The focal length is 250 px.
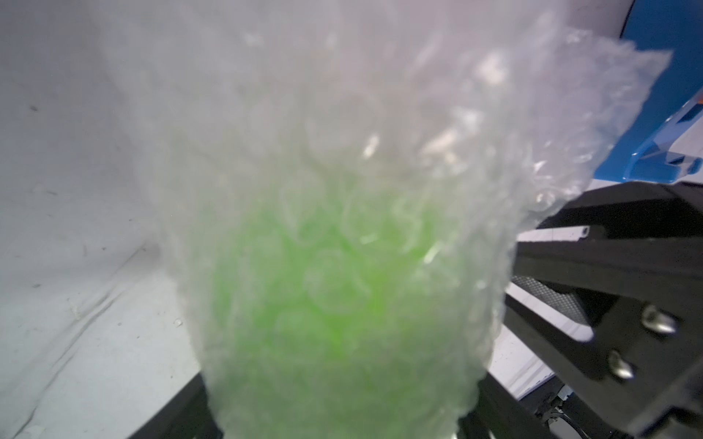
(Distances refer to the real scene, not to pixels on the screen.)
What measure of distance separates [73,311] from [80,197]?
47 millimetres

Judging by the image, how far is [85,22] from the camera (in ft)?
0.242

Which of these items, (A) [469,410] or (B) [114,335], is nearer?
(A) [469,410]

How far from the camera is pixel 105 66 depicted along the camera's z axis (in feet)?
0.258

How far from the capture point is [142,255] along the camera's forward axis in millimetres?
102

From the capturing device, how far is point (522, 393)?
32.6 cm

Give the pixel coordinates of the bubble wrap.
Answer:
[343,132]

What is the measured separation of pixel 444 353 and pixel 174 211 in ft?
0.338

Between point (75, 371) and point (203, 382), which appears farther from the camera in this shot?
point (75, 371)

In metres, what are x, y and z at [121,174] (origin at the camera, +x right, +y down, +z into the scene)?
(-0.082, -0.014, 0.090)

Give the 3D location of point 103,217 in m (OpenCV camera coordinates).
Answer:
(-0.092, 0.000, 0.092)

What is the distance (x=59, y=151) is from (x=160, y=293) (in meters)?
0.061

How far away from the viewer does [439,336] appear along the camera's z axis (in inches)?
2.31

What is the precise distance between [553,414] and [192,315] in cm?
50.0

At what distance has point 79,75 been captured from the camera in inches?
3.04

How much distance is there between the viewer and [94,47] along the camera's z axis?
3.00 inches

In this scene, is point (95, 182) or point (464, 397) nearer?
point (464, 397)

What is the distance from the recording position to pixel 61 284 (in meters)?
0.095
